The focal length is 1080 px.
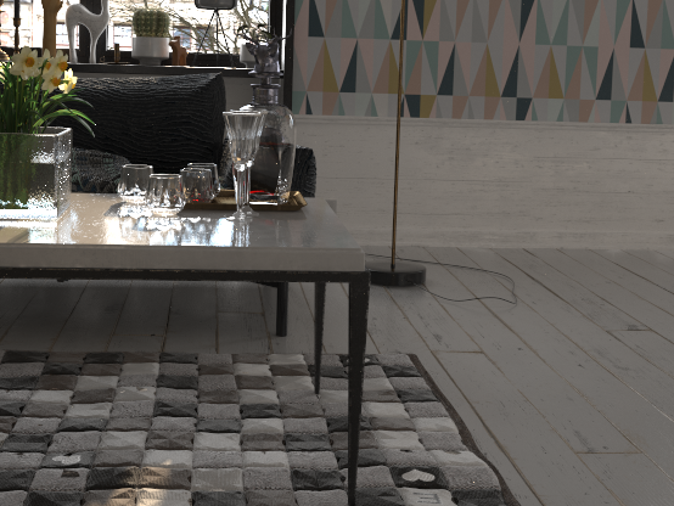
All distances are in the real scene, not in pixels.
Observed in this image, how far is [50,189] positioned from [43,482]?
0.57 m

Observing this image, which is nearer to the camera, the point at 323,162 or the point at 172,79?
the point at 172,79

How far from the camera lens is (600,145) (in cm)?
503

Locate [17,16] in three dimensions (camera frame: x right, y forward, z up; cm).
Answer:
(-144, 475, 106)

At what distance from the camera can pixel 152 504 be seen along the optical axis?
204 centimetres

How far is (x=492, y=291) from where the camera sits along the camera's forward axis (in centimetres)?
409

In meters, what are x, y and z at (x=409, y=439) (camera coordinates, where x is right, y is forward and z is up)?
(0.16, 2.43, -0.41)

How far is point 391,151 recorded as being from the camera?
16.2ft

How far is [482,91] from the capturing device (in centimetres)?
493

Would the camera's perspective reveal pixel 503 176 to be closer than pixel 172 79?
No

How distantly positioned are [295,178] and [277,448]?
1.10 metres

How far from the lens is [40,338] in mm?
3201

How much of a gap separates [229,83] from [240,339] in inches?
82.9

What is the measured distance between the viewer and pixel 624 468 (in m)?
2.36

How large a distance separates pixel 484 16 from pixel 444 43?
0.22m

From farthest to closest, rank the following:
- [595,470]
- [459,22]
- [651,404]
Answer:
1. [459,22]
2. [651,404]
3. [595,470]

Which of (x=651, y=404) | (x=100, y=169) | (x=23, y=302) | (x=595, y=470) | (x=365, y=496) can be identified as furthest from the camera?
(x=23, y=302)

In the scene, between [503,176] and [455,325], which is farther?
[503,176]

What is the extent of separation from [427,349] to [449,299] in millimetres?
674

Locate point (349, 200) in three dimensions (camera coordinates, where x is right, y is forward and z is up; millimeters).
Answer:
(58, 4951, 245)

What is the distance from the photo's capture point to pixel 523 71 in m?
4.93

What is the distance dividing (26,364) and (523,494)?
138 centimetres

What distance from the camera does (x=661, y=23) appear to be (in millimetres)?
4967
